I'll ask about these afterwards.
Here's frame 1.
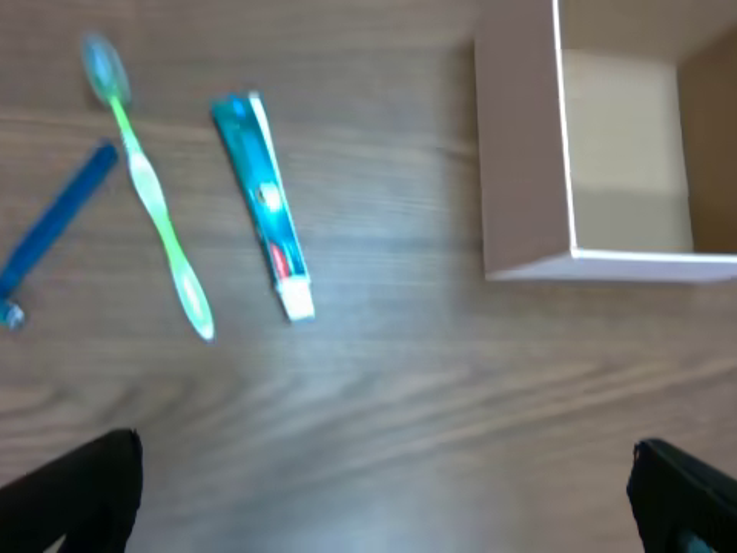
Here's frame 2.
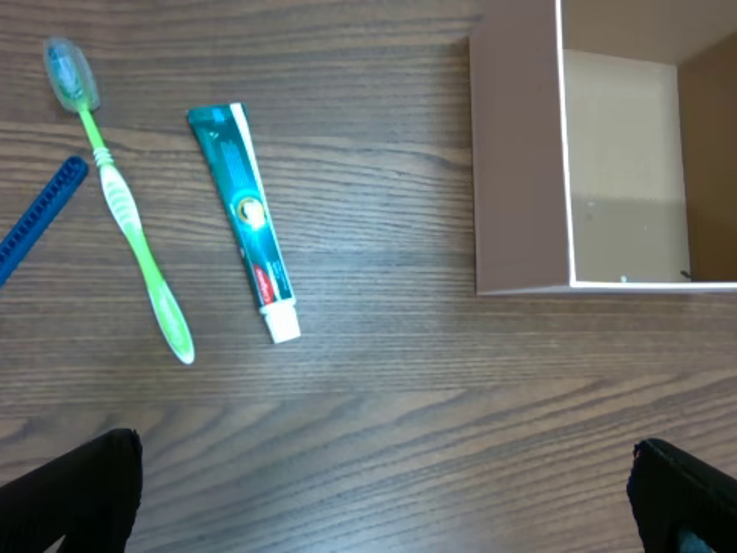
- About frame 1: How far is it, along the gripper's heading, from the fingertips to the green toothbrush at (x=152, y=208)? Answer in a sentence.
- It's 20.7 centimetres.
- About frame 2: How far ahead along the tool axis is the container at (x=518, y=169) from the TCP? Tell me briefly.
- Around 20.6 centimetres to go.
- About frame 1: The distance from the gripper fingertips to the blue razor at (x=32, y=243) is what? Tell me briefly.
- Looks like 27.3 centimetres.
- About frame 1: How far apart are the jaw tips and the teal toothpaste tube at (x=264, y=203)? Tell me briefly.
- Close to 23.1 centimetres.
